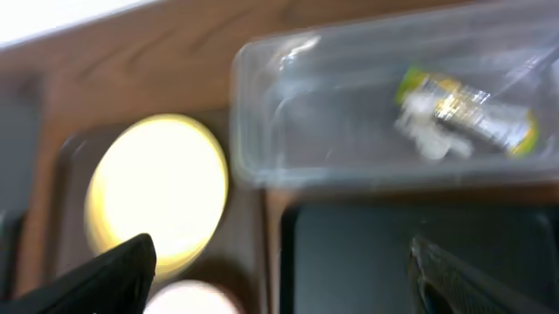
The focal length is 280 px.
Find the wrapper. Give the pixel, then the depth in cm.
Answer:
[463,114], 27.2 cm

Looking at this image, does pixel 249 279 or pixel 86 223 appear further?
pixel 86 223

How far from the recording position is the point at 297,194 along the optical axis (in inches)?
12.75

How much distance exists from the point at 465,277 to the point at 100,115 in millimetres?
466

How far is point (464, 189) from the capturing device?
0.941ft

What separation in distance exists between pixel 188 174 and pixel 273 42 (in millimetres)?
193

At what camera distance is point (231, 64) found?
38.5cm

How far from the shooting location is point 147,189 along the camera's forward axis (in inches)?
14.18

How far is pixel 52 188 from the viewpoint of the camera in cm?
39.9

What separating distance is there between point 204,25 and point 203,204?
256mm

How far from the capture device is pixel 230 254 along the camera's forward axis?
1.074 ft

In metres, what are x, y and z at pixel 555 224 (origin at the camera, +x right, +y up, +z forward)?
(0.263, -0.065, 0.266)

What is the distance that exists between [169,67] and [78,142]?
17.0 centimetres

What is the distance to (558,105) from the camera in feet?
0.897

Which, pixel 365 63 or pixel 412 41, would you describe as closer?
pixel 412 41

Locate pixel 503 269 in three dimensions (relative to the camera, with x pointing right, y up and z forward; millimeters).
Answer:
(217, -109, 268)

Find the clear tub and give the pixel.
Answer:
(254, 105)

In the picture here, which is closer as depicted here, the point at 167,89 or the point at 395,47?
the point at 395,47

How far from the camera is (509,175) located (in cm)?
27.9
